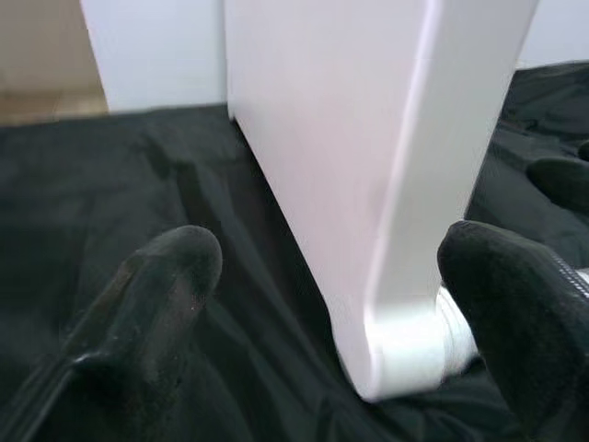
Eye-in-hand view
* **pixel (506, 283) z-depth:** 7.4 centimetres.
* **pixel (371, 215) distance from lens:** 16.5 centimetres.
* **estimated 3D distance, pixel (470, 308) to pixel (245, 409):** 16.9 centimetres.
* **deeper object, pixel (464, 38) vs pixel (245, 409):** Pixel (245, 409).
